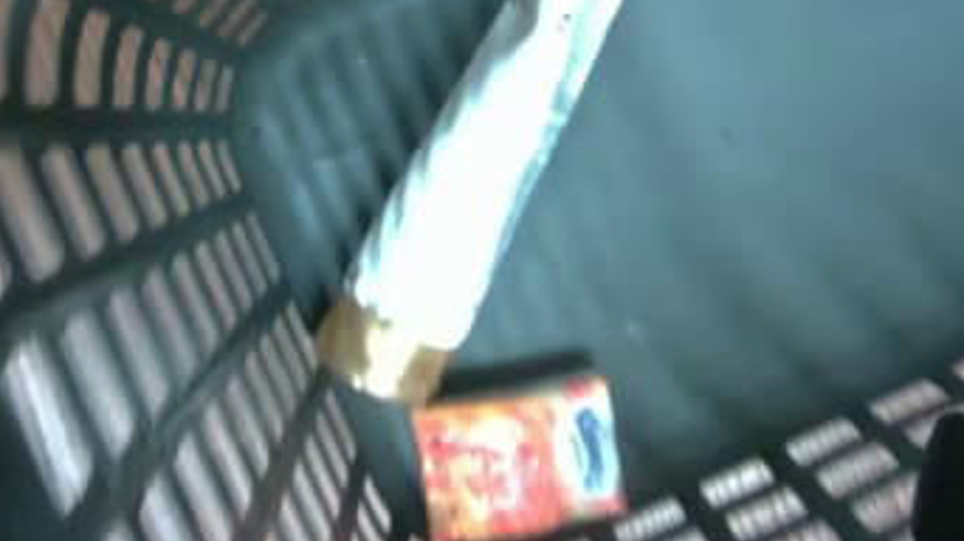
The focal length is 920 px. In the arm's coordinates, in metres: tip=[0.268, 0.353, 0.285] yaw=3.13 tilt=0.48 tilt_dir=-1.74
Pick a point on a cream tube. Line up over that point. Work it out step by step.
Cream tube: at (435, 246)
Going straight down, the gripper lands at: (371, 246)
Error right in the image: about 0.022 m
Error up in the image: about 0.001 m
Image right, in the arm's axes = (cos(yaw), sin(yaw)) = (cos(3.13), sin(3.13)) = (-1.000, 0.012)
Image up, in the arm's axes = (-sin(yaw), cos(yaw)) = (-0.012, -1.000)
Move = error right * image right + error up * image up = 0.022 * (-1.000, 0.012) + 0.001 * (-0.012, -1.000) = (-0.022, -0.001) m
Goal = tip + move = (0.268, 0.353) + (-0.022, -0.001) = (0.246, 0.352) m
Length of the move = sqrt((-0.022)^2 + (-0.001)^2) = 0.022 m
Lined up before moving (within 0.02 m)? 0.022 >= 0.02, so no
